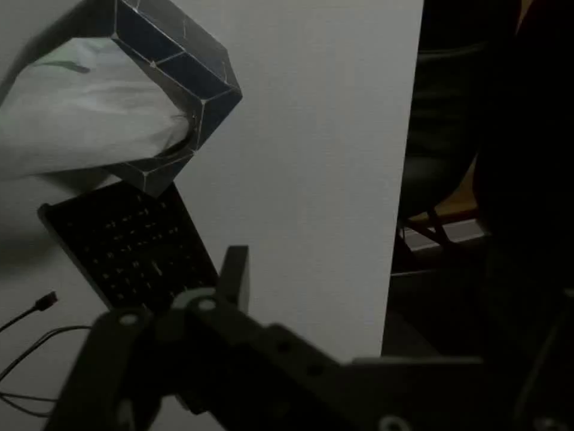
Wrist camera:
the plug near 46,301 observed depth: 56cm.
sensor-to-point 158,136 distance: 31cm.
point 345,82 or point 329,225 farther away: Point 329,225.
